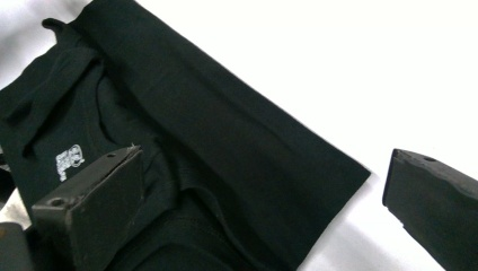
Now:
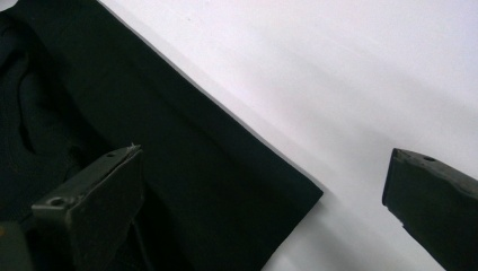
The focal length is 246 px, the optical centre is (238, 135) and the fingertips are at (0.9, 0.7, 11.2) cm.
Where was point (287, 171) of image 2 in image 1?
[336, 155]
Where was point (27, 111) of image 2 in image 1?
[106, 109]
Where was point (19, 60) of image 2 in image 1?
[96, 66]
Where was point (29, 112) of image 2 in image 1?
[110, 109]
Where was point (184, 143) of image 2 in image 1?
[243, 135]
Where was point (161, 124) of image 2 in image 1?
[221, 119]
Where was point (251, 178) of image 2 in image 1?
[306, 163]
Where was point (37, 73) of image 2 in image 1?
[110, 77]
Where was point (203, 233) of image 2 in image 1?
[266, 208]
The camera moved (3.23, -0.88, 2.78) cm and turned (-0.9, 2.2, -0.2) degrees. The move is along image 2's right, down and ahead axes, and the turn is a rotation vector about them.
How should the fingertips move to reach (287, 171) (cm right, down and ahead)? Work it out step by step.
In image 1: (336, 155)
Lens distortion: small
Corrected for the turn = (336, 155) rotated by (0.9, -2.2, 0.2) degrees = (325, 151)
Parallax in x = 325 - 287 = 38 px
Pixels from centre = 325 - 238 = 87 px
Depth = (focal length × move right - pixels from centre × move ahead) / parallax = (246 × 3.23 - 87 × 2.78) / 38 = (794.58 - 241.86) / 38 = 552.72 / 38 = 14.5 cm
Right of the camera = (x - centre x) × depth / focal length = (287 - 238) × 14.5 / 246 = 2.9 cm
Down from the camera = (y - centre y) × depth / focal length = (171 - 135) × 14.5 / 246 = 2.1 cm
Offset = (right, down, depth) - fingertips = (2.9, 2.1, 14.5) - (0.9, 0.7, 11.2) = (2.0, 1.4, 3.3) cm
Between the fingers? no
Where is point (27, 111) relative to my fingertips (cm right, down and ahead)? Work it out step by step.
In image 1: (106, 109)
Lens distortion: small
Corrected for the turn = (106, 109) rotated by (0.9, -2.2, 0.2) degrees = (93, 104)
Parallax in x = 93 - 27 = 66 px
Pixels from centre = 93 - 238 = -145 px
Depth = (focal length × move right - pixels from centre × move ahead) / parallax = (246 × 3.23 - (-145) × 2.78) / 66 = (794.58 - (-403.1)) / 66 = 1197.68 / 66 = 18.1 cm
Right of the camera ≈ -15.7 cm
Down from the camera ≈ -1.8 cm
Offset = (right, down, depth) - fingertips = (-15.7, -1.8, 18.1) - (0.9, 0.7, 11.2) = (-16.6, -2.5, 6.9) cm
Between the fingers? no
